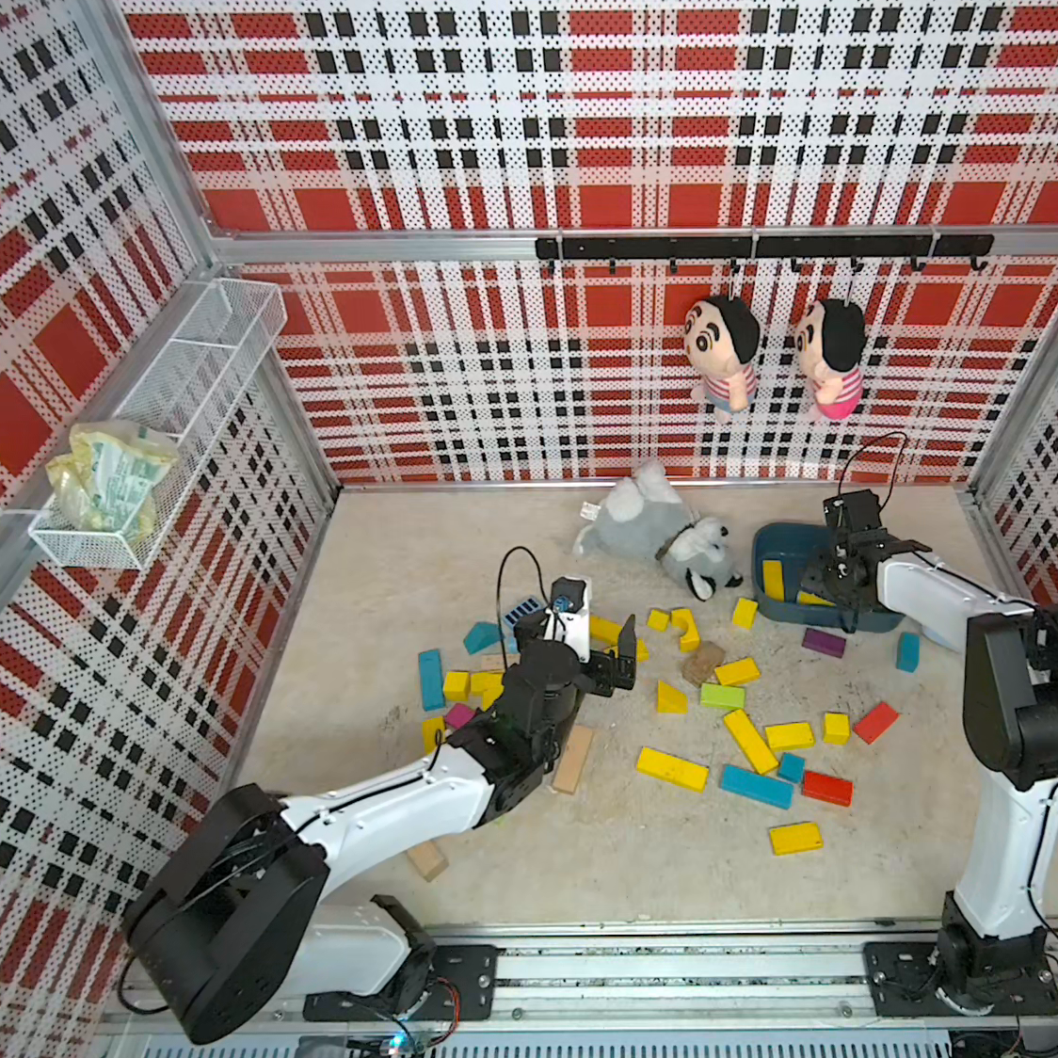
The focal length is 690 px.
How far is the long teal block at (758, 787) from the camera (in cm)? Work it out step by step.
Actual span ≈ 9.7 cm
Opposite edges: (720, 777), (795, 797)
Span in the image = sqrt((795 - 720)^2 + (797 - 777)^2) = 78 px
Distance = focal length * actual span / span in the image = 690 * 9.7 / 78 = 85.8 cm
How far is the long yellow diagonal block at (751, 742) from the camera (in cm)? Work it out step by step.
Actual span ≈ 9.1 cm
Opposite edges: (731, 713), (771, 772)
Span in the image = sqrt((771 - 731)^2 + (772 - 713)^2) = 71 px
Distance = focal length * actual span / span in the image = 690 * 9.1 / 71 = 88.4 cm
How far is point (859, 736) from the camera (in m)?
0.937
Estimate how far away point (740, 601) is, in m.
1.053
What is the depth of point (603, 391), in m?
1.139
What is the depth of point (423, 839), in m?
0.554
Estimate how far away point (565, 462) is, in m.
1.272
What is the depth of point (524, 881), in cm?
82.5
